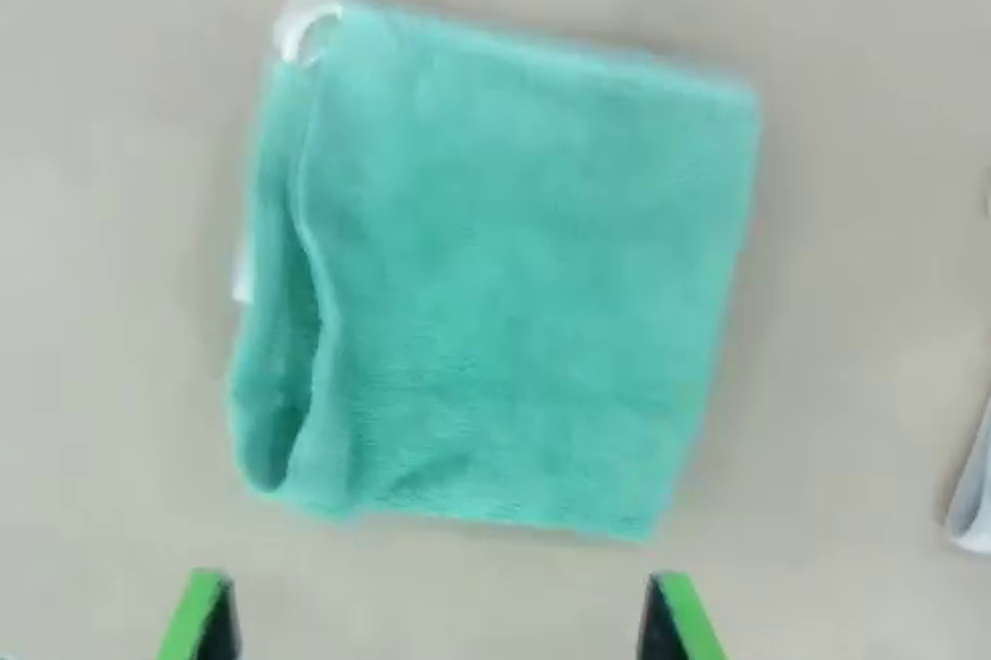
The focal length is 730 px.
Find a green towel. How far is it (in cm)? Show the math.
Pixel: (498, 266)
Edges: (239, 239), (719, 328)
Span in the image = sqrt((719 - 239)^2 + (328 - 239)^2) = 488 px
True span: about 18.0 cm
Depth = focal length * true span / span in the image = 730 * 18.0 / 488 = 26.9 cm
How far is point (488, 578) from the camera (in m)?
0.32
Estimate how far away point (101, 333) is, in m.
0.29
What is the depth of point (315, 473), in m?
0.27
